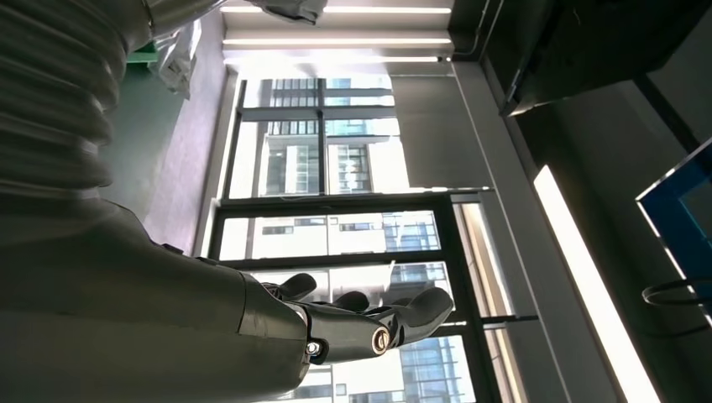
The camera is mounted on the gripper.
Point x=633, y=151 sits 2.67 meters from the camera.
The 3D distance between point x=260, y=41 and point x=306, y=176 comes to 1.71 meters.
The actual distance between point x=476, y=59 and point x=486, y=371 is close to 3.79 meters.
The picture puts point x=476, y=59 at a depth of 4.74 meters.
